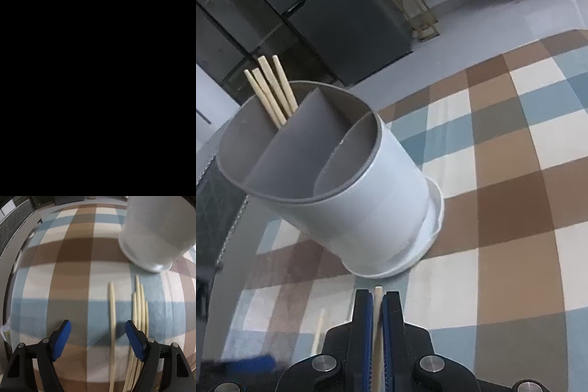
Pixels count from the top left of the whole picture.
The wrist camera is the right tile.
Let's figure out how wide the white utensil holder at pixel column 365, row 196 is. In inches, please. 4.1 inches
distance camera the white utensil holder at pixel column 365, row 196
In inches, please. 8.4 inches
